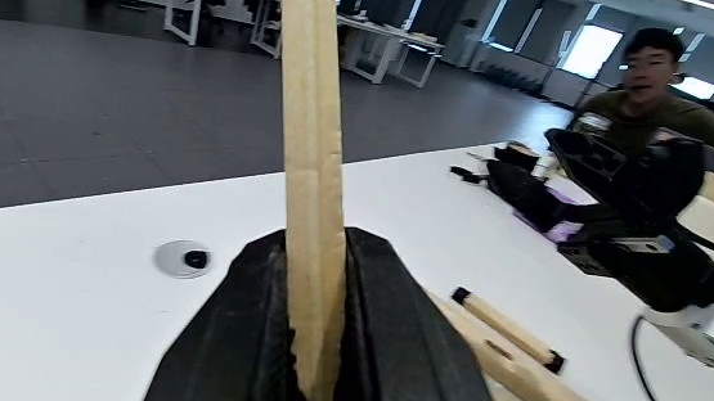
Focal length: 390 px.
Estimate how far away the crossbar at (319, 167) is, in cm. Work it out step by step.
Actual span ~ 1.1 cm
Edges: (285, 169), (341, 167)
Span in the image = sqrt((341 - 285)**2 + (169 - 167)**2) = 56 px
Depth = focal length * actual span / span in the image = 390 * 1.1 / 56 = 7.7 cm
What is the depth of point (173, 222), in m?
0.45
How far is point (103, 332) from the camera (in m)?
0.30
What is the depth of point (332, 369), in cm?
7.0
